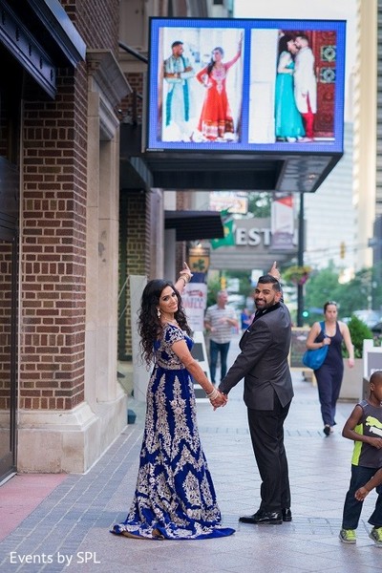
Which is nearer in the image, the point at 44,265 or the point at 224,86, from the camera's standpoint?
the point at 44,265

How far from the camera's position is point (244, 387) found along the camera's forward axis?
345 inches

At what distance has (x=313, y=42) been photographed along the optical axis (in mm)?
16484

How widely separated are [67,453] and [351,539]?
360 cm

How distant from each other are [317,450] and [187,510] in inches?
207

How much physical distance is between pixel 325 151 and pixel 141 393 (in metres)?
4.46

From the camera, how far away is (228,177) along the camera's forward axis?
2042cm

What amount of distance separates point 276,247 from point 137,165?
3241 centimetres

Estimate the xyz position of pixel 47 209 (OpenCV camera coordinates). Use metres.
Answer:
(-1.41, -0.75, 10.86)

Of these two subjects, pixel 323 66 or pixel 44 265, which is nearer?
pixel 44 265

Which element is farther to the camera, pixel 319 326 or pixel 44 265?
pixel 319 326

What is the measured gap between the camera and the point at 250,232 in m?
54.7

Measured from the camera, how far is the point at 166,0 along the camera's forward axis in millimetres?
25875

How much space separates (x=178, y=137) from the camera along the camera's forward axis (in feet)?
54.0

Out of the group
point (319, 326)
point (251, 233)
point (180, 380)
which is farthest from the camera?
point (251, 233)

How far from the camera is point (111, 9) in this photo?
1415 centimetres

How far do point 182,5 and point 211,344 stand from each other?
15.3 meters

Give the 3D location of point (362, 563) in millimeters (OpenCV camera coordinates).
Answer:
(1115, 1804, 7219)

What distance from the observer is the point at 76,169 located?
1108 centimetres

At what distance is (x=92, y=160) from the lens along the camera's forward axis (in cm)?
1204

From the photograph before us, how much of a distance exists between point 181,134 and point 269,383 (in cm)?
857

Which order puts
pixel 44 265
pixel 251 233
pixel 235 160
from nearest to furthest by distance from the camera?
pixel 44 265
pixel 235 160
pixel 251 233

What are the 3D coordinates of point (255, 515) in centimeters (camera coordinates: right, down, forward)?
(50, 177, 858)
